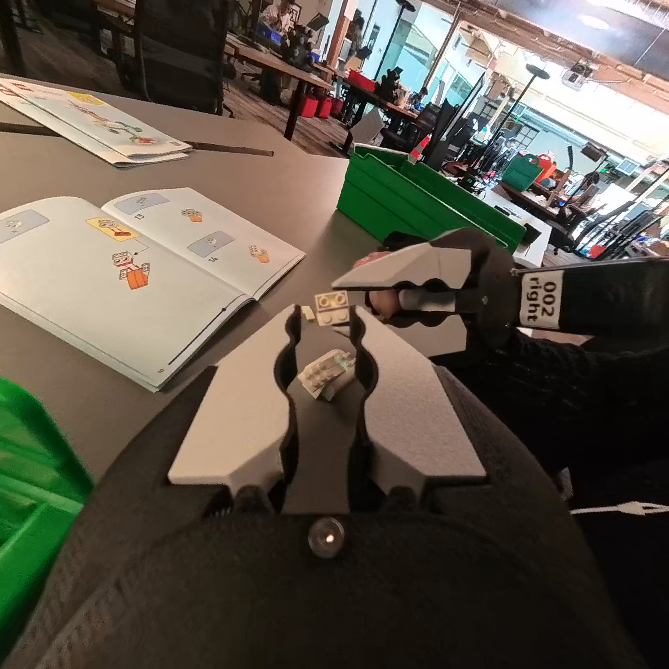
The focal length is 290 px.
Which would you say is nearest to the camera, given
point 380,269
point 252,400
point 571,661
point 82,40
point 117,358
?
point 571,661

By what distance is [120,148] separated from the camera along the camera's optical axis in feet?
1.167

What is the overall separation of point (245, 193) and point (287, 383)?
0.410 meters

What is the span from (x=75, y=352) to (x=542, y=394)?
40.8 cm

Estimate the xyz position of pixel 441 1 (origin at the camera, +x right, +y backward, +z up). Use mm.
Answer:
(1803, -5064, 5633)

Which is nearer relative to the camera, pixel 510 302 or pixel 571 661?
pixel 571 661

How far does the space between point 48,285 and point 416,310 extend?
252 millimetres

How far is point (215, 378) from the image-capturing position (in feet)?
0.290

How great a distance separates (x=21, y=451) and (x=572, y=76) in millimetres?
7383

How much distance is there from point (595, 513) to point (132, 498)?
28.5 centimetres

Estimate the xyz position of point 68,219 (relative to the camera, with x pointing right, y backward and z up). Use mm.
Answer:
(-207, -226, 90)

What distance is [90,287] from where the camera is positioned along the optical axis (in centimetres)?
20.2

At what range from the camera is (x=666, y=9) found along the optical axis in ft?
11.445

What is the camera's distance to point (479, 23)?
16.471 ft

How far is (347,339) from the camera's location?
0.961 ft

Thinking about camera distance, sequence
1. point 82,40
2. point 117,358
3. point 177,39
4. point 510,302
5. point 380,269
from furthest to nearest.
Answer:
point 82,40
point 177,39
point 510,302
point 117,358
point 380,269

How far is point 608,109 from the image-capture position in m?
4.740

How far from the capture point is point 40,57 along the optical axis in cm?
236.8

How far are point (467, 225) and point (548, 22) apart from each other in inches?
256.32

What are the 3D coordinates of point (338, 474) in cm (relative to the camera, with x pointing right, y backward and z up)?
(0.3, -19.4, -9.2)

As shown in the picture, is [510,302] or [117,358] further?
[510,302]

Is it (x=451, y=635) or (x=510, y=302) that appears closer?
(x=451, y=635)

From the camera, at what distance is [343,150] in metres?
4.324
